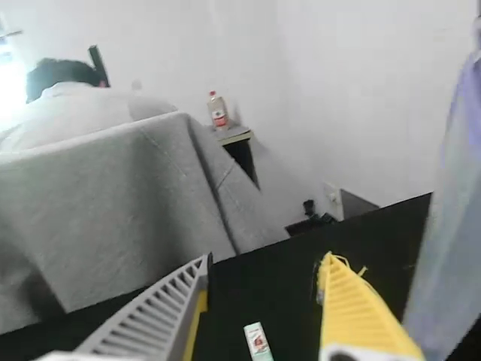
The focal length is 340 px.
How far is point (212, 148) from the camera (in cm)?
57.3
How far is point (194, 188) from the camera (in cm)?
55.4
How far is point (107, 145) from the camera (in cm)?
50.4
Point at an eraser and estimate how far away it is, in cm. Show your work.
Position in the image: (257, 342)
Opposite edges: (248, 347), (266, 340)
Size in pixels = sqrt((266 - 248)^2 + (347 - 340)^2) = 19 px
Actual size ≈ 1.9 cm
Distance from the camera = focal length * actual size / size in pixels = 340 * 1.9 / 19 = 34.0 cm
